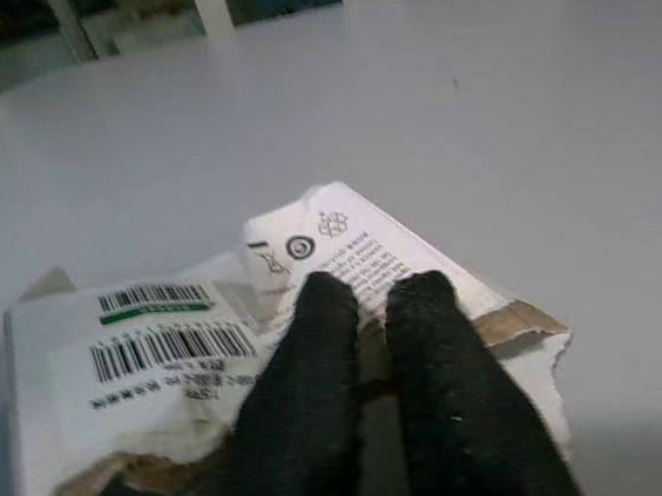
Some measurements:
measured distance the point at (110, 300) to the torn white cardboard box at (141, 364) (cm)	3.9
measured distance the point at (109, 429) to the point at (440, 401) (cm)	6.0
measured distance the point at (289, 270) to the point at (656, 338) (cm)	9.1
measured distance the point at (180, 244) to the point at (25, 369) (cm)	7.6
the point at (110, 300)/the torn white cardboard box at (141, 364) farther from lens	point at (110, 300)
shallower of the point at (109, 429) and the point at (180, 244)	point at (109, 429)
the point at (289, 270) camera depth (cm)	13.9
